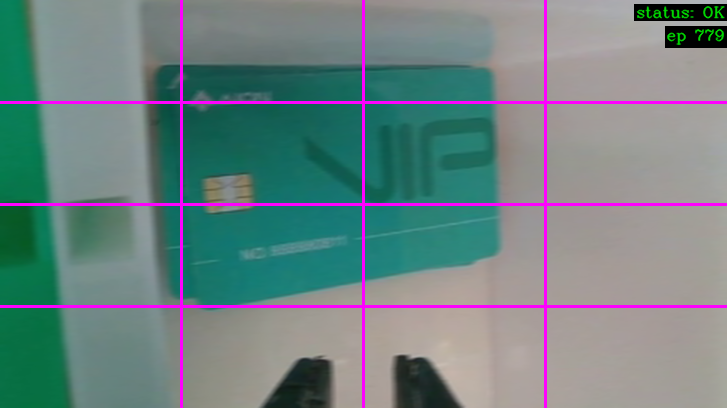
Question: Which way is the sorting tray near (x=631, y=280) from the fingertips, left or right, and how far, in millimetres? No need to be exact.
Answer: right by 60

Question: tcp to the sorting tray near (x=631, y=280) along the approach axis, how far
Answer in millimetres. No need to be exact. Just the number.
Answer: 38

